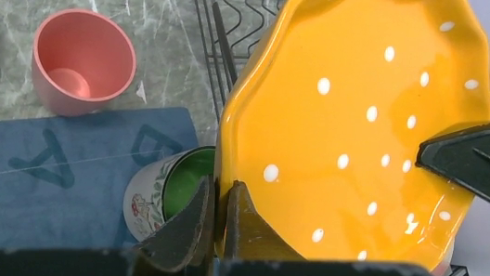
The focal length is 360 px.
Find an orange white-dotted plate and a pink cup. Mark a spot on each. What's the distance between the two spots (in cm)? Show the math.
Orange white-dotted plate: pixel (369, 64), depth ≈ 18.5 cm
Pink cup: pixel (83, 53), depth ≈ 35.0 cm
Gap in the image plane ≈ 22.4 cm
Depth gap = 35.0 − 18.5 = 16.5 cm
Straight-line distance = √(gap in the image plane² + depth gap²) = √(22.4² + 16.5²) = 27.8 cm
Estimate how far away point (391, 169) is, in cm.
21.4
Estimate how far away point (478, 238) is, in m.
0.753
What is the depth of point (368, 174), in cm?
20.4
